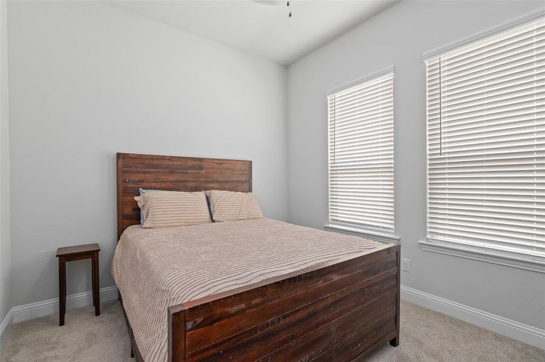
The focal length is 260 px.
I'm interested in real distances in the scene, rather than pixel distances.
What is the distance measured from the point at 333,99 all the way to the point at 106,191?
269 centimetres

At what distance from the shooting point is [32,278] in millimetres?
2123

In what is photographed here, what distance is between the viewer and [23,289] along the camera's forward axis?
208cm

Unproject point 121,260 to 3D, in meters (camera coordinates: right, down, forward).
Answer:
(-1.23, 0.65, 2.09)

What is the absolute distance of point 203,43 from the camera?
3068 millimetres

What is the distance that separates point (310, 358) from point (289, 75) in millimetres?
3587

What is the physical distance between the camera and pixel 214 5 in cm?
249

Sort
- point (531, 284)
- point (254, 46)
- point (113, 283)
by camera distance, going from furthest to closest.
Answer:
point (254, 46)
point (113, 283)
point (531, 284)

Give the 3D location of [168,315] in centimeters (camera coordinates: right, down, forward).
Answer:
(-34, 44, 84)

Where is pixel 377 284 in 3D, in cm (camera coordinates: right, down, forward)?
(64, 64, 157)

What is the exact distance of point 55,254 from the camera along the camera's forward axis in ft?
7.24

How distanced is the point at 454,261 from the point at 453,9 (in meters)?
2.05

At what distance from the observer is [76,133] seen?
232 centimetres

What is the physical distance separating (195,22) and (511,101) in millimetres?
2942

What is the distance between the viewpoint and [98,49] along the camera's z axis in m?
2.43

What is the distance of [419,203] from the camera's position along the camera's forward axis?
7.60ft

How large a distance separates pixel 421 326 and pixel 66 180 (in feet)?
10.4

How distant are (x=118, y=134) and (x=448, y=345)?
10.5 feet

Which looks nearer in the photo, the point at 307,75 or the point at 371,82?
the point at 371,82

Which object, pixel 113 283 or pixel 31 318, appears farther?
pixel 113 283

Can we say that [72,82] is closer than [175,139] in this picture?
Yes

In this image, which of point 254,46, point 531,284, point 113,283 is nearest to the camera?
point 531,284

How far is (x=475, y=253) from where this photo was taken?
1.96m
